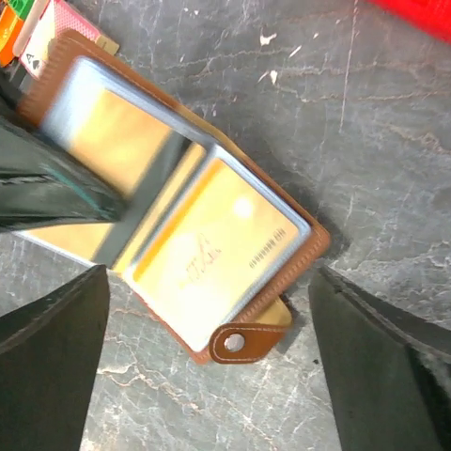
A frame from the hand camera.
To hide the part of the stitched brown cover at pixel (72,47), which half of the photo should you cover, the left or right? Left.
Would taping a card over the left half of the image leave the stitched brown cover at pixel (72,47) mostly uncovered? No.
